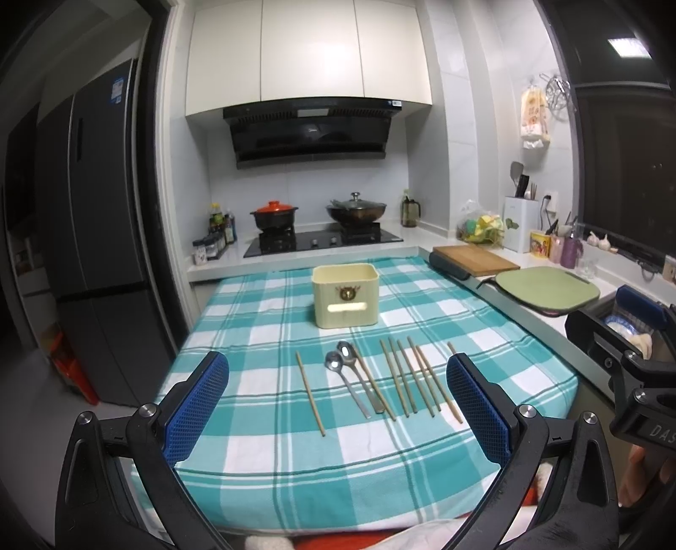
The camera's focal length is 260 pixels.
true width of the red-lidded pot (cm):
20.1
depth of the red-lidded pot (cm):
119.5
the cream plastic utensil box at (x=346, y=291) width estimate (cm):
15.2
